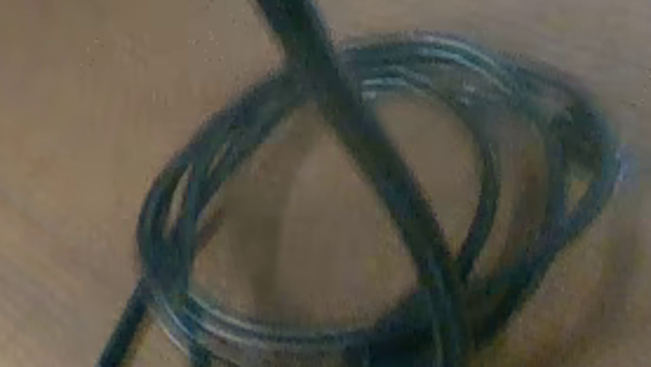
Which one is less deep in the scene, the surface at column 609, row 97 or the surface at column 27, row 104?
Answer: surface at column 609, row 97
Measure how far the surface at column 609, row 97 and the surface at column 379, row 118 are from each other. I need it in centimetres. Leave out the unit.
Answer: 7.3
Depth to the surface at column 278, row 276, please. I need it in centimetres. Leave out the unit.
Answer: 24.4
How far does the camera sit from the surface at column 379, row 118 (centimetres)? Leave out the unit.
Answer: 27.5
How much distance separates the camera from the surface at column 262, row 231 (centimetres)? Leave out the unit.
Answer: 25.7
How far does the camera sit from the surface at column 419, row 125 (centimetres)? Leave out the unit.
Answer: 27.1
